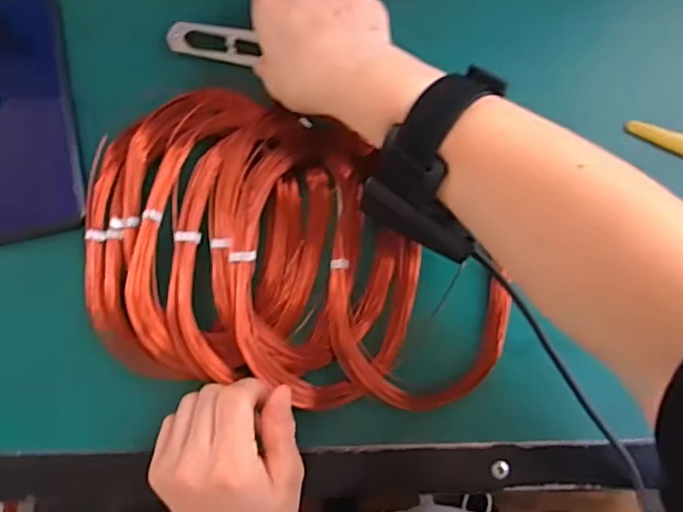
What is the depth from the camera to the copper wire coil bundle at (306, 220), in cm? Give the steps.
Edge pixels: (84, 299), (511, 299)
Actual size parallel to the image plane: about 25.7 cm
Size in the image = 511 - 84 = 427 px
Focal length: about 630 px
Depth = focal length * actual size / size in the image = 630 * 25.7 / 427 = 37.9 cm
